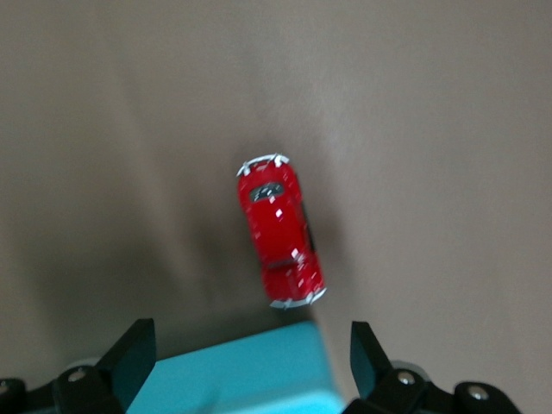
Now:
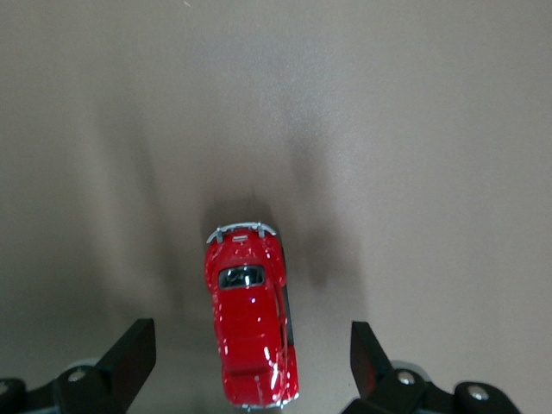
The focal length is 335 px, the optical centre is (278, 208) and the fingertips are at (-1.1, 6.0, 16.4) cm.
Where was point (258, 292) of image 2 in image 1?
[280, 201]
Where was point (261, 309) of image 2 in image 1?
[284, 213]
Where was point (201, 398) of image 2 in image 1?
[244, 307]
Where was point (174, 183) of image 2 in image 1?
[206, 135]
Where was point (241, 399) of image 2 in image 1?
[277, 294]
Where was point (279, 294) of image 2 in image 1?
[297, 206]
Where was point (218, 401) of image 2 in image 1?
[258, 308]
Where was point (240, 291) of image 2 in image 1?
[266, 201]
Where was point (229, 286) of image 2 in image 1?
[258, 199]
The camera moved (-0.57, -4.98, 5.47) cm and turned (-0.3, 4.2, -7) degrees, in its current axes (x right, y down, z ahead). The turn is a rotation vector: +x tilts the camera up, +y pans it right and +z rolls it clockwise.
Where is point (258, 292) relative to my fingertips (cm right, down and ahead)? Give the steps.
In image 1: (280, 201)
Lens distortion: small
With the camera's turn undone = (280, 201) rotated by (0.3, -4.2, 7) degrees = (256, 198)
Shift in y = 198 - 292 = -94 px
Pixels from centre = 198 - 208 = -10 px
Depth = (focal length * move down - pixels from centre * move ahead) / shift = (335 * (-4.98) - (-10) * 5.47) / (-94) = (-1668.3 - (-54.7)) / (-94) = -1613.6 / (-94) = 17.2 cm
Right of the camera = (x - centre x) * depth / focal length = (258 - 278) * 17.2 / 335 = -1.0 cm
Down from the camera = (y - centre y) * depth / focal length = (292 - 208) * 17.2 / 335 = 4.3 cm
Offset = (right, down, depth) - fingertips = (-1.0, 4.3, 17.2) - (-1.1, 6.0, 16.4) = (0.1, -1.7, 0.8) cm
Would closing now pinch that exact spot? maybe
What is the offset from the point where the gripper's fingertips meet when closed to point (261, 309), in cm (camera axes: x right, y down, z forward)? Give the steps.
In image 1: (284, 213)
Lens distortion: small
With the camera's turn undone = (284, 213) rotated by (0.3, -4.2, 7) degrees = (259, 210)
Shift in y = 210 - 309 = -99 px
Pixels from centre = 210 - 208 = 2 px
Depth = (focal length * move down - pixels from centre * move ahead) / shift = (335 * (-4.98) - 2 * 5.47) / (-99) = (-1668.3 - 10.94) / (-99) = -1679.24 / (-99) = 17.0 cm
Right of the camera = (x - centre x) * depth / focal length = (261 - 278) * 17.0 / 335 = -0.9 cm
Down from the camera = (y - centre y) * depth / focal length = (309 - 208) * 17.0 / 335 = 5.1 cm
Offset = (right, down, depth) - fingertips = (-0.9, 5.1, 17.0) - (-1.1, 6.0, 16.4) = (0.2, -0.9, 0.6) cm
Would closing now pinch that exact spot? maybe
